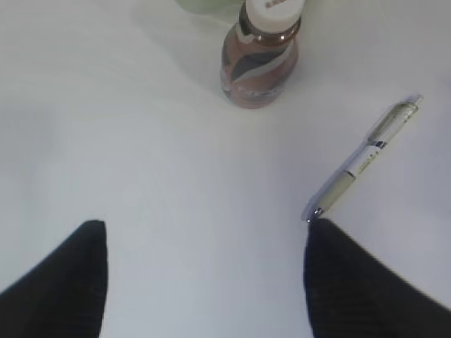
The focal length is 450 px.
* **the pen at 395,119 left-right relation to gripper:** right
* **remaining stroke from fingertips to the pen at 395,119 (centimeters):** 26.8
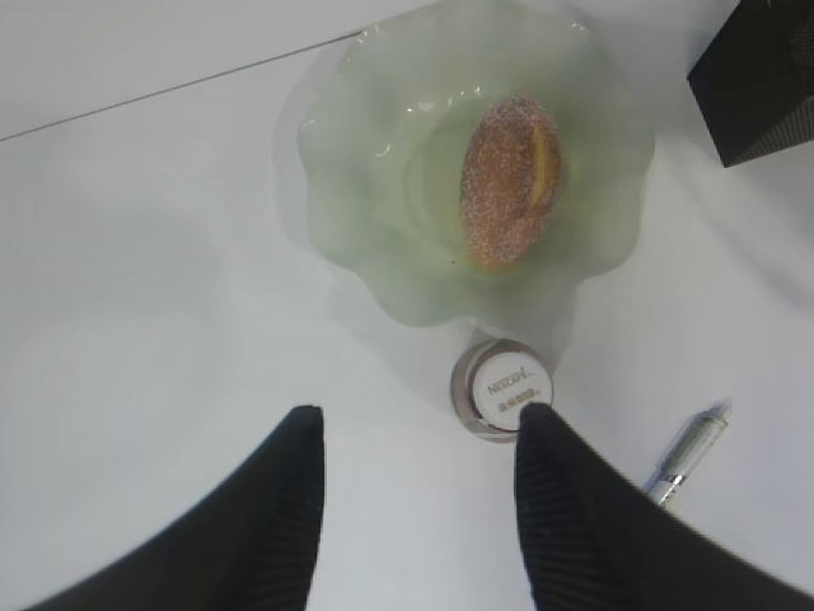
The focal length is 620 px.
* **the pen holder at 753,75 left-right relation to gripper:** right
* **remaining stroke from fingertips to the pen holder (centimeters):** 28.2
